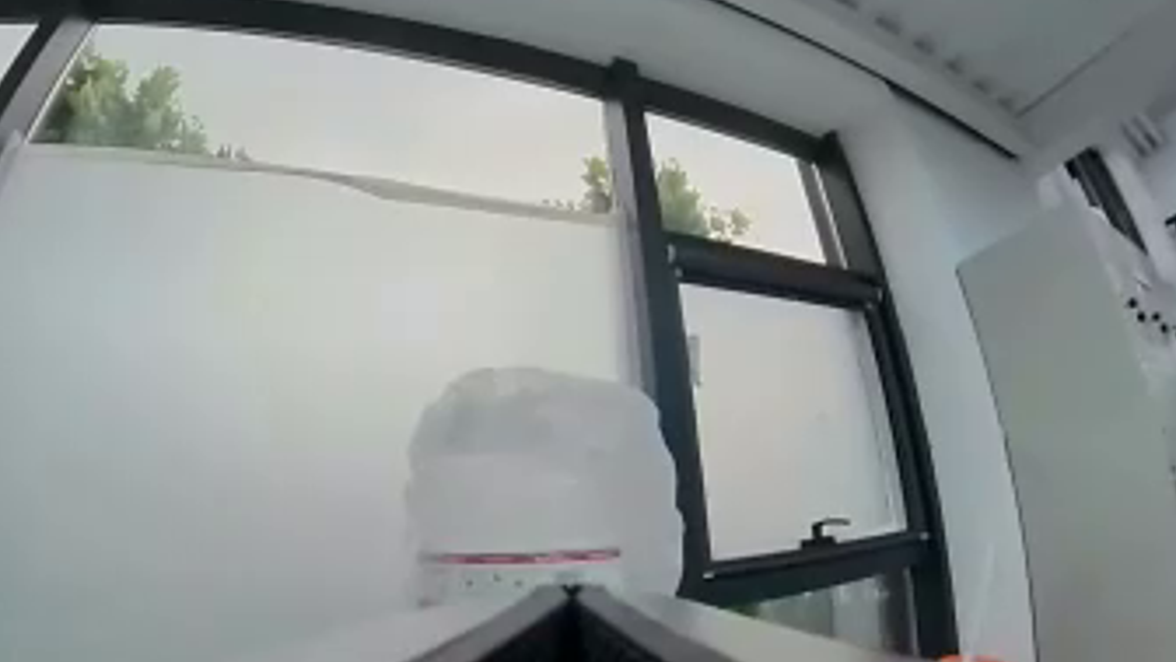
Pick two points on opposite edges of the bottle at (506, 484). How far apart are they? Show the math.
Physical size: about 25.1 cm
Edges: (408, 489), (674, 476)
Apparent size = sqrt((674 - 408)^2 + (489 - 476)^2) = 266 px
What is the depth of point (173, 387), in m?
0.882
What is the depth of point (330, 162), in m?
1.182
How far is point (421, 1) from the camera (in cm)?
130.5
